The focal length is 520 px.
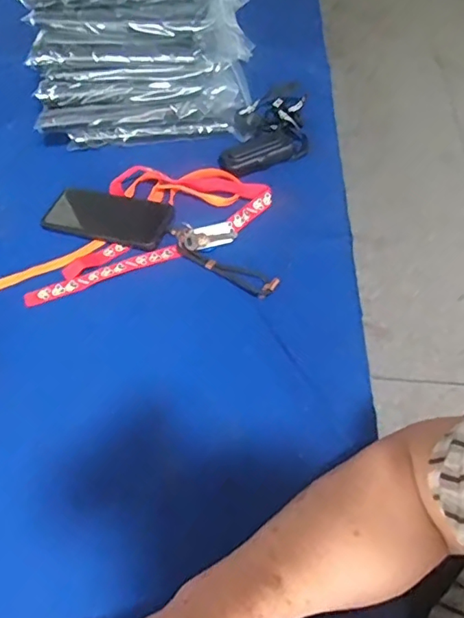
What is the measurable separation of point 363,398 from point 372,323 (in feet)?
3.258

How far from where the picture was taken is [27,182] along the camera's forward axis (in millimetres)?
757

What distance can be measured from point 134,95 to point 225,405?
489 millimetres

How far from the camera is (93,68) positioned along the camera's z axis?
73.0cm

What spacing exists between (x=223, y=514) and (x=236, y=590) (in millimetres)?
95

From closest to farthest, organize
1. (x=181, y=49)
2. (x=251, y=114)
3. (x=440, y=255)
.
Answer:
(x=181, y=49), (x=251, y=114), (x=440, y=255)

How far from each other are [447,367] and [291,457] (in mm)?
1056

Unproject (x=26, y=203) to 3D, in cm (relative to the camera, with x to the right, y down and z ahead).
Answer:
(-29.0, -15.0, 72.7)

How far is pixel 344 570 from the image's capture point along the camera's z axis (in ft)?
1.263

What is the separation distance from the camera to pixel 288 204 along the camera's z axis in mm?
701

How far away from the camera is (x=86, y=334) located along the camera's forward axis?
580 mm

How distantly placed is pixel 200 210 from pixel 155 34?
265 mm

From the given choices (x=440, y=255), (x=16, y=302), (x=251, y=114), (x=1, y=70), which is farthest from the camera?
(x=440, y=255)

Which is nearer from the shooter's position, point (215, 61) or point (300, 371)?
point (300, 371)

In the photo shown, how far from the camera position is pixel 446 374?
1404 mm

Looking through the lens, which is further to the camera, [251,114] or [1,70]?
[1,70]

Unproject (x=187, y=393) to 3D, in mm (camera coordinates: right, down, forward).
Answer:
(-45, 84, 532)

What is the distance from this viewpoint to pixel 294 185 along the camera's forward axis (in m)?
0.717

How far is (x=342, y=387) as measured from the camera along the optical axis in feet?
1.760

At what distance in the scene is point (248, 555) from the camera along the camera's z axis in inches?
15.08

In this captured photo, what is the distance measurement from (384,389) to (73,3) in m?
1.141

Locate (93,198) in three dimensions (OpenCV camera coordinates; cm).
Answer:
(-19.1, -15.4, 71.2)
